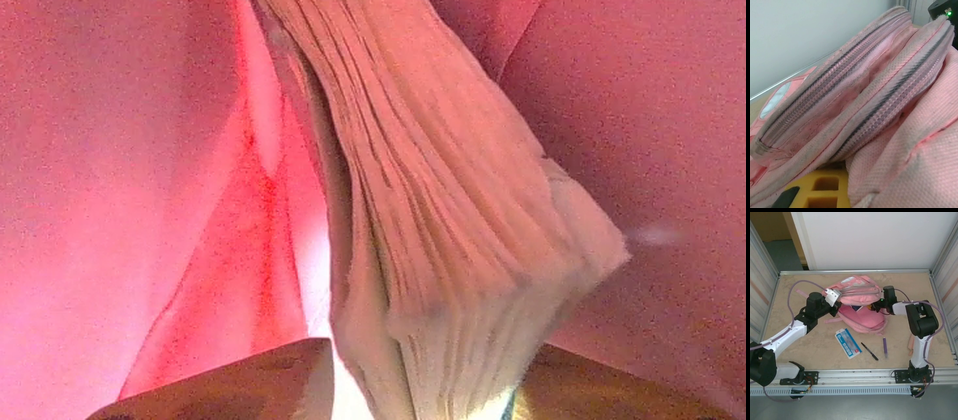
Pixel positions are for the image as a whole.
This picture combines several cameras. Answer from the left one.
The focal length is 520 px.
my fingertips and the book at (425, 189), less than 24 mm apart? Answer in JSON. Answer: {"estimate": false}
